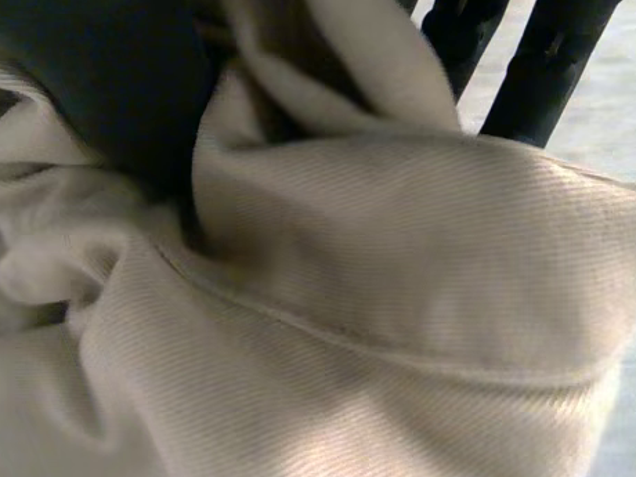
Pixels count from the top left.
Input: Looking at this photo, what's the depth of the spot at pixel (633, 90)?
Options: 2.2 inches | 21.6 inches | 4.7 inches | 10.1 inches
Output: 21.6 inches
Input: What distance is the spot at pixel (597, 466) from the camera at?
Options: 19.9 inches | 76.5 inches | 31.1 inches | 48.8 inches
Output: 19.9 inches
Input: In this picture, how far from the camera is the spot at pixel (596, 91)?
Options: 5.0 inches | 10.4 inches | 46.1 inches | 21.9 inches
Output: 21.9 inches
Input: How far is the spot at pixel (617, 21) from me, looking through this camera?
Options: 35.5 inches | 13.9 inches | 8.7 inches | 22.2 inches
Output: 22.2 inches
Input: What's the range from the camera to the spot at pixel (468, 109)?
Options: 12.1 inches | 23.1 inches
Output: 23.1 inches
